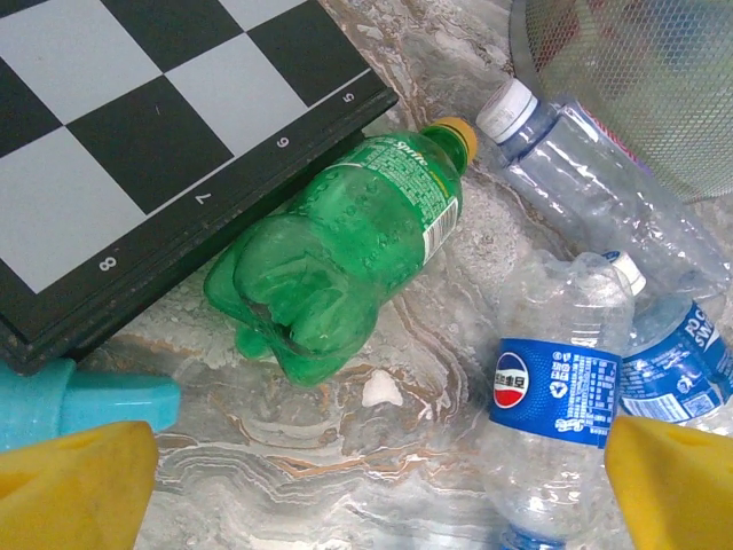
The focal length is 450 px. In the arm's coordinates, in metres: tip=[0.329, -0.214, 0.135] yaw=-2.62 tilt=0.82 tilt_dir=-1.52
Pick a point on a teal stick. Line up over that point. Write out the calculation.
Teal stick: pixel (80, 403)
Spot straight below the gripper: (263, 419)
Gap right in the picture ≈ -0.066 m
Gap up in the picture ≈ 0.007 m
Picture right, in the arm's axes = (cos(yaw), sin(yaw)) = (cos(-2.62), sin(-2.62)) = (-0.867, -0.498)
Picture up, in the arm's axes = (-sin(yaw), cos(yaw)) = (0.498, -0.867)
Move = gap right × picture right + gap up × picture up = -0.066 × (-0.867, -0.498) + 0.007 × (0.498, -0.867) = (0.061, 0.027) m
Goal = tip + move = (0.329, -0.214) + (0.061, 0.027) = (0.390, -0.187) m
Distance to move = √(0.061² + 0.027²) = 0.067 m
Lined up to begin with (within 0.02 m)? 0.067 ≥ 0.02, so no
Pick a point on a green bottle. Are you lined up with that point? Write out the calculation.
Green bottle: pixel (355, 235)
Spot straight below the gripper: (263, 419)
Gap right in the picture ≈ 0.015 m
Gap up in the picture ≈ 0.064 m
Picture right, in the arm's axes = (cos(yaw), sin(yaw)) = (cos(-2.62), sin(-2.62)) = (-0.867, -0.498)
Picture up, in the arm's axes = (-sin(yaw), cos(yaw)) = (0.498, -0.867)
Move = gap right × picture right + gap up × picture up = 0.015 × (-0.867, -0.498) + 0.064 × (0.498, -0.867) = (0.019, -0.063) m
Goal = tip + move = (0.329, -0.214) + (0.019, -0.063) = (0.348, -0.277) m
Distance to move = √(0.019² + (-0.063)²) = 0.066 m
Lined up (within 0.02 m)? 0.066 ≥ 0.02, so no
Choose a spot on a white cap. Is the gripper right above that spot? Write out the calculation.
White cap: pixel (509, 111)
Spot straight below the gripper: (263, 419)
Gap right in the picture ≈ 0.112 m
Gap up in the picture ≈ 0.157 m
Picture right, in the arm's axes = (cos(yaw), sin(yaw)) = (cos(-2.62), sin(-2.62)) = (-0.867, -0.498)
Picture up, in the arm's axes = (-sin(yaw), cos(yaw)) = (0.498, -0.867)
Move = gap right × picture right + gap up × picture up = 0.112 × (-0.867, -0.498) + 0.157 × (0.498, -0.867) = (-0.019, -0.192) m
Goal = tip + move = (0.329, -0.214) + (-0.019, -0.192) = (0.310, -0.406) m
Distance to move = √((-0.019)² + (-0.192)²) = 0.193 m
Lined up (within 0.02 m)? 0.193 ≥ 0.02, so no
